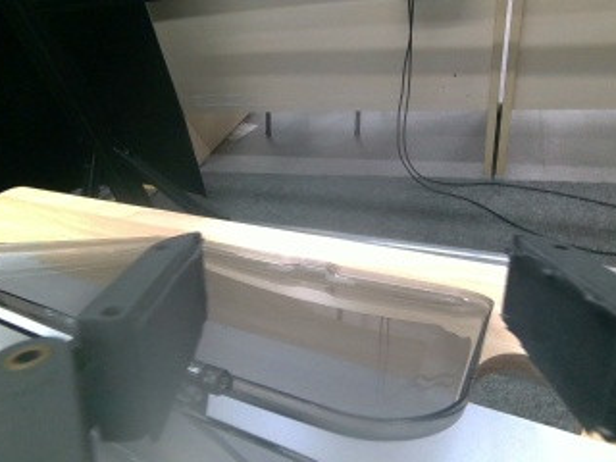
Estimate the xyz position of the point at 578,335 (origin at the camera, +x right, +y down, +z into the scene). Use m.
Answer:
(0.053, 0.020, 0.080)

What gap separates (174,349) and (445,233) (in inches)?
47.76

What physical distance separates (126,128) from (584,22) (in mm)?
1289

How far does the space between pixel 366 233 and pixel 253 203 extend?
47.9 cm

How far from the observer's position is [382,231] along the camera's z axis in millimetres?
1281

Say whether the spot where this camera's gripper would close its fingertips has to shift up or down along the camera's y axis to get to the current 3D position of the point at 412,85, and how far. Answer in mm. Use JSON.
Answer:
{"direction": "up", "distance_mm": 435}

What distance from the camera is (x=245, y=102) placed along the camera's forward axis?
150.3 cm

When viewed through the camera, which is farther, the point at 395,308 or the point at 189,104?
the point at 189,104

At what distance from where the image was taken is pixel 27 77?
1195 mm

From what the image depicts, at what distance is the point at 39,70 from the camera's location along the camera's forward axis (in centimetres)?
119.1

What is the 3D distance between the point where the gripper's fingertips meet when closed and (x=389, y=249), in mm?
185

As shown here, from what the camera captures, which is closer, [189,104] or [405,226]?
[405,226]

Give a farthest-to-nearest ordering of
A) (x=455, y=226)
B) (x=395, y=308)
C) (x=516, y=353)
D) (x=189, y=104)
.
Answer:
(x=189, y=104) → (x=455, y=226) → (x=395, y=308) → (x=516, y=353)

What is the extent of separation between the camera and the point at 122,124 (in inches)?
51.71

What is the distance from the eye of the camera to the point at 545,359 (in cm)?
9.0

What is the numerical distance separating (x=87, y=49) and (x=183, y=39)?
0.357 meters

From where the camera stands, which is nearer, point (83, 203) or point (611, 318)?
point (611, 318)

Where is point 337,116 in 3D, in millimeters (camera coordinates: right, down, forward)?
(137, -520, 1892)

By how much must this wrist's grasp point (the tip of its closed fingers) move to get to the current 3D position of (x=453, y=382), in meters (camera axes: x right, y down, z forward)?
(0.056, 0.064, 0.081)

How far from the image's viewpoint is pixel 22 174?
49.14 inches

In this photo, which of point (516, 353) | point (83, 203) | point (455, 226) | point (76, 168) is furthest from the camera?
point (76, 168)

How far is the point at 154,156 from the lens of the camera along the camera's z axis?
1.363 m

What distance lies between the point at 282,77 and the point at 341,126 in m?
0.505

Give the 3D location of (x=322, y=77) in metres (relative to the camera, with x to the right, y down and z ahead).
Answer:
(0.047, -0.483, 1.315)

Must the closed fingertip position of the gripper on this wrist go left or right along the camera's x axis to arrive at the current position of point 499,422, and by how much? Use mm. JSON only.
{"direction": "right", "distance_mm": 67}

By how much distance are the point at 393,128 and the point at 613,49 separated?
81.7cm

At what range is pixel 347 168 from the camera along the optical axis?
1.576 m
